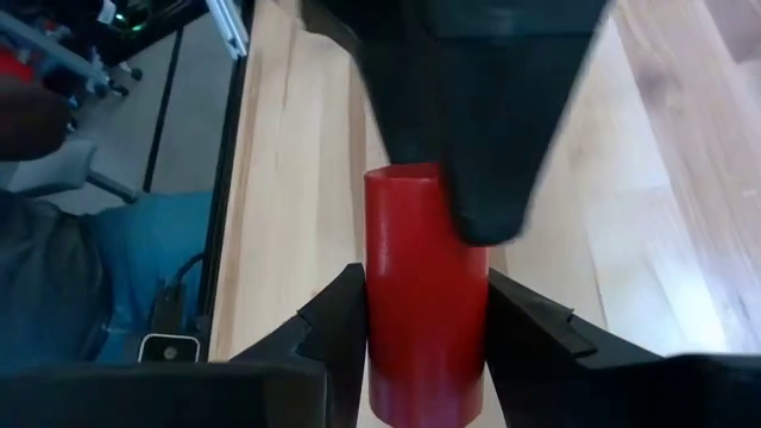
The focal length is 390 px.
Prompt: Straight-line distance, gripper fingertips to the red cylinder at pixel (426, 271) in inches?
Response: 1.2 inches

